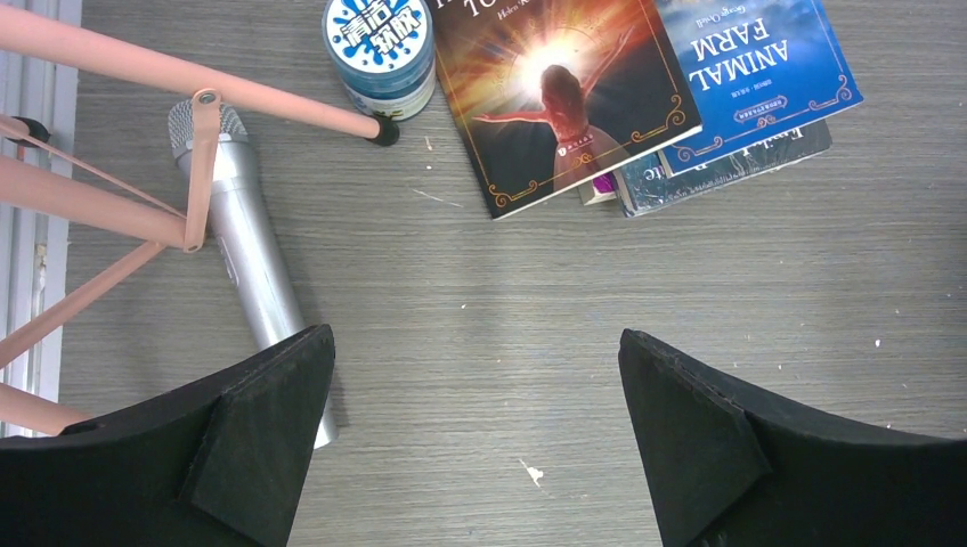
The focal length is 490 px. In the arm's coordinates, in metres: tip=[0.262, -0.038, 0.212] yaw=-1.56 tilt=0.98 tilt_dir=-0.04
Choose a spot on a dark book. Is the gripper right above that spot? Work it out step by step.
Dark book: at (562, 79)
Where the gripper would land: (456, 331)
Offset right in the image ~ 0.066 m
Offset up in the image ~ 0.162 m
Image right, in the arm's axes = (cos(yaw), sin(yaw)) = (cos(-1.56), sin(-1.56)) = (0.011, -1.000)
Image up, in the arm's axes = (-sin(yaw), cos(yaw)) = (1.000, 0.011)
Move = offset right * image right + offset up * image up = 0.066 * (0.011, -1.000) + 0.162 * (1.000, 0.011) = (0.163, -0.064) m
Goal = tip + move = (0.262, -0.038) + (0.163, -0.064) = (0.425, -0.102) m
Length of the move = sqrt(0.163**2 + (-0.064)**2) = 0.175 m
Lined up (within 0.02 m)? 0.175 >= 0.02, so no
